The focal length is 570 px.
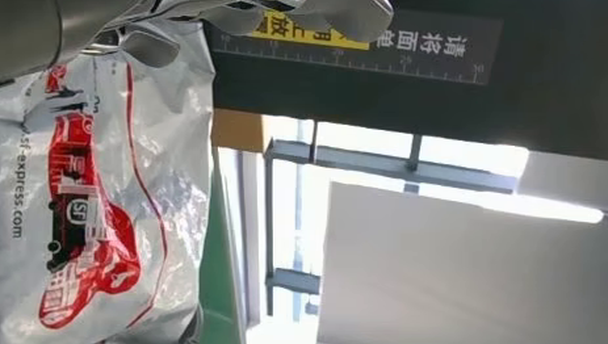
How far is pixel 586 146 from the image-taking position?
38.0 cm

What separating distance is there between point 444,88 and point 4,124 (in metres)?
0.268

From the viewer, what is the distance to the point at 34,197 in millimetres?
290

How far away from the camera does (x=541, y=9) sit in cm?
34.7

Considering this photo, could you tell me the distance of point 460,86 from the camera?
38.0 cm

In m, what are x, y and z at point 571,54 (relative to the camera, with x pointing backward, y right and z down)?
(-0.355, 0.158, -0.070)

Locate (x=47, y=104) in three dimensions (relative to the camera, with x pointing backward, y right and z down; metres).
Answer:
(-0.293, -0.138, -0.036)

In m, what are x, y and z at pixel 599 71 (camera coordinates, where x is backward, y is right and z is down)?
(-0.357, 0.174, -0.060)

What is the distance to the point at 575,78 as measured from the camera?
0.362m

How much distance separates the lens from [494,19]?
355 mm

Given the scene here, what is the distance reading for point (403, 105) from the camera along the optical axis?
397mm

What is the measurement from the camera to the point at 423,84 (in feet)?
1.266

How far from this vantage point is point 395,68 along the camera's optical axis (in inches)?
15.20

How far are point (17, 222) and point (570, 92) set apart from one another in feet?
1.088
